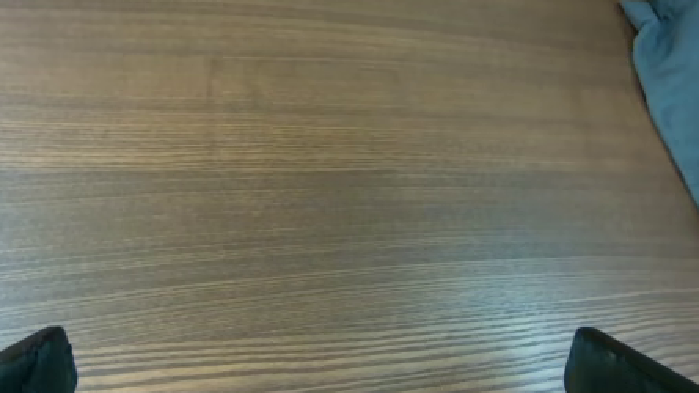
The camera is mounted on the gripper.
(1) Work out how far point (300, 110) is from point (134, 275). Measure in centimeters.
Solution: The 3D distance between point (300, 110) and point (134, 275) comes to 17.9 cm.
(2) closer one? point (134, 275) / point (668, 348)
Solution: Between point (134, 275) and point (668, 348), the one that comes first in depth is point (134, 275).
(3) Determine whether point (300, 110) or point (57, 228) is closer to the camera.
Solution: Between point (300, 110) and point (57, 228), the one that comes first in depth is point (57, 228).
